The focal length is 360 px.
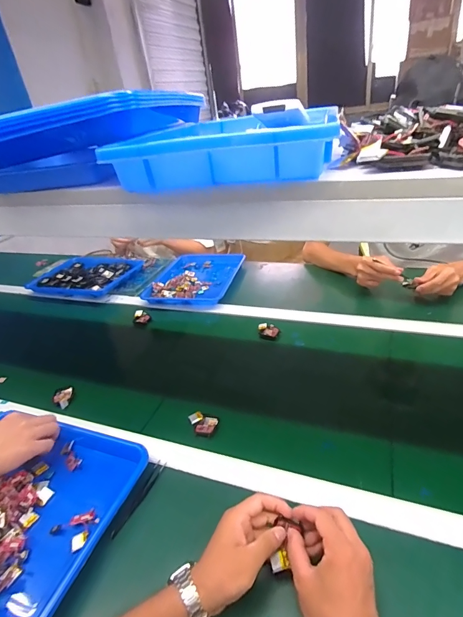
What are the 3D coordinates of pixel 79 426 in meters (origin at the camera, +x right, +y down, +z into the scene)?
(-0.257, 0.199, 0.618)

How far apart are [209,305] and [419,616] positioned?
69.0cm

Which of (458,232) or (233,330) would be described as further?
(233,330)

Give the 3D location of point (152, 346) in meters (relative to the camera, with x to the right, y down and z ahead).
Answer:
(-0.410, 0.198, 1.894)

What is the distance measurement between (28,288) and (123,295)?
31.5cm

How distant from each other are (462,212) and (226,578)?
16.08 inches

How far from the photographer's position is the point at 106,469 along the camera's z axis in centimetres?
54.7

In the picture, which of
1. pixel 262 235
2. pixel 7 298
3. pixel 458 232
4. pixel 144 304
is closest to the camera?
pixel 458 232

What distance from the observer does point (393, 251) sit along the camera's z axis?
1046mm

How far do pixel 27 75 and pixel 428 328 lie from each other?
242.7 centimetres

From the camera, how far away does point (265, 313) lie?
889 mm

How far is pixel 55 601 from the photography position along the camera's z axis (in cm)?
40.7

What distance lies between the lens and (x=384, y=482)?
0.494 meters

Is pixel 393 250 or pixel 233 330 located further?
pixel 393 250

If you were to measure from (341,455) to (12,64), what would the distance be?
2.464 meters

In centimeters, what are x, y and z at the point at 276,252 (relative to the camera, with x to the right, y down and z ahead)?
(32.3, -40.6, 251.9)

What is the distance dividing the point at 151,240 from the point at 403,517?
1.130 meters

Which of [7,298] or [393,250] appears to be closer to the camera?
[393,250]

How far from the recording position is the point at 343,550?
0.346m

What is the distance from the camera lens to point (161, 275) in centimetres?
113.8

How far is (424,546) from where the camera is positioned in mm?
416

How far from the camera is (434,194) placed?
0.911 feet

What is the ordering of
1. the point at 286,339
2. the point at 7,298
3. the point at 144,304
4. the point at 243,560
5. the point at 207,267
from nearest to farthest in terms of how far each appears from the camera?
the point at 243,560 < the point at 286,339 < the point at 144,304 < the point at 207,267 < the point at 7,298
